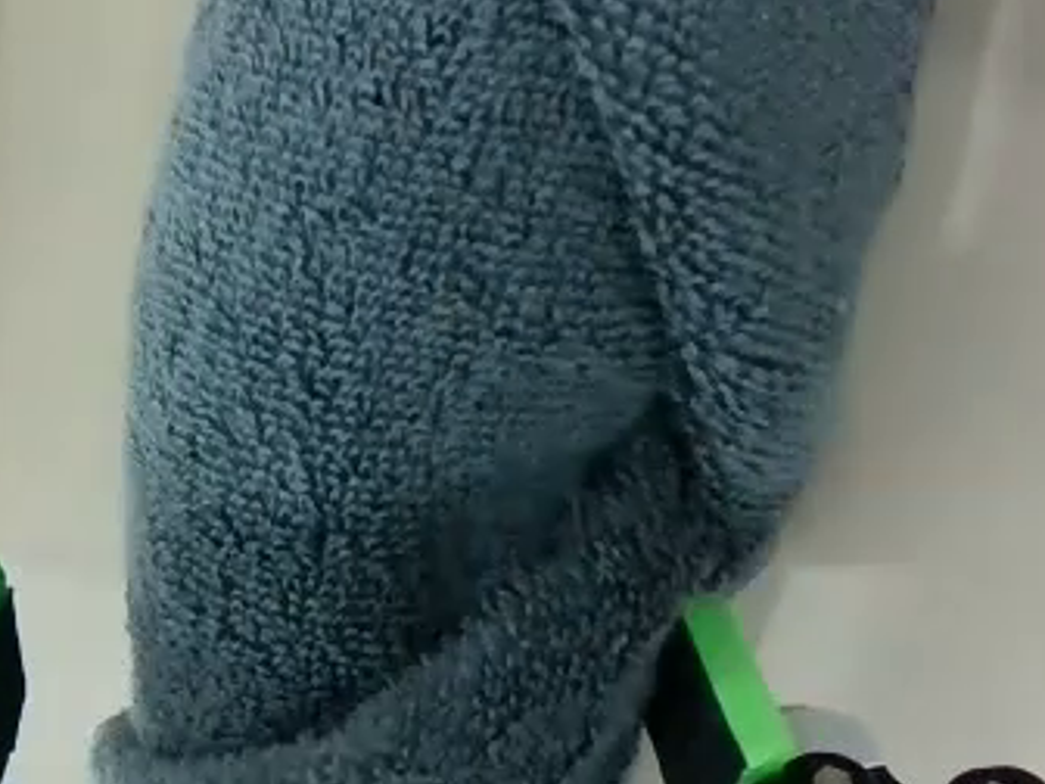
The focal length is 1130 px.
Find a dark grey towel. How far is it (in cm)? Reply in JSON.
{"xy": [527, 213], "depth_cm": 10.6}
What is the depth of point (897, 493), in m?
0.162
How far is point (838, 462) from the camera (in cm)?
16.6
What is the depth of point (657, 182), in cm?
10.2
